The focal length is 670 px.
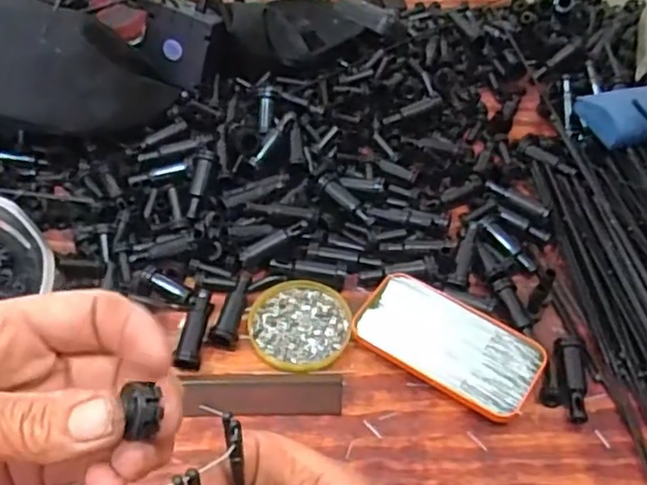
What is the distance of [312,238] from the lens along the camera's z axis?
60.2 cm

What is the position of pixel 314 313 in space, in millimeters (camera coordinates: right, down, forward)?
(-7, 59, 563)

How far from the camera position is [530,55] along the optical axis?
818 millimetres

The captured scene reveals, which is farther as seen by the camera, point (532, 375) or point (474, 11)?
point (474, 11)

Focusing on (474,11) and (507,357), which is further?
(474,11)

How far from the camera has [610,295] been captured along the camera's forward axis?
574mm

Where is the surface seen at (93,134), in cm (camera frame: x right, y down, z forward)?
(-23.4, -11.0, 67.9)

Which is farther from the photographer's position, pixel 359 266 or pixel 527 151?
pixel 527 151

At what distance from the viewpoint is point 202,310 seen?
54.7cm

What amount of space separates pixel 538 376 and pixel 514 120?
35.0 centimetres

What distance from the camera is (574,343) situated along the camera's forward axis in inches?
20.95

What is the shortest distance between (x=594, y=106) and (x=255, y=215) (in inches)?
13.82

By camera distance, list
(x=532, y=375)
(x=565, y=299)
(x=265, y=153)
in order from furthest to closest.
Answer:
(x=265, y=153)
(x=565, y=299)
(x=532, y=375)

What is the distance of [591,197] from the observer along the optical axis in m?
0.641

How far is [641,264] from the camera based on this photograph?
591mm

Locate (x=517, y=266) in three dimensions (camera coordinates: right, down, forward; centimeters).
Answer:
(17.4, 2.1, 60.0)

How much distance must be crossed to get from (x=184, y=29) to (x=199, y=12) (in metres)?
0.026

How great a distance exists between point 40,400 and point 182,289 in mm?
363

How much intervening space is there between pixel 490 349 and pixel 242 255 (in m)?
0.221

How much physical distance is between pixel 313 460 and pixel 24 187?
1.698 ft

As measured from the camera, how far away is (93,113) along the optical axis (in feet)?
2.184

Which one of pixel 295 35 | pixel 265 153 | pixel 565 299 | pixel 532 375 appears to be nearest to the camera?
pixel 532 375

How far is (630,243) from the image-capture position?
606 millimetres
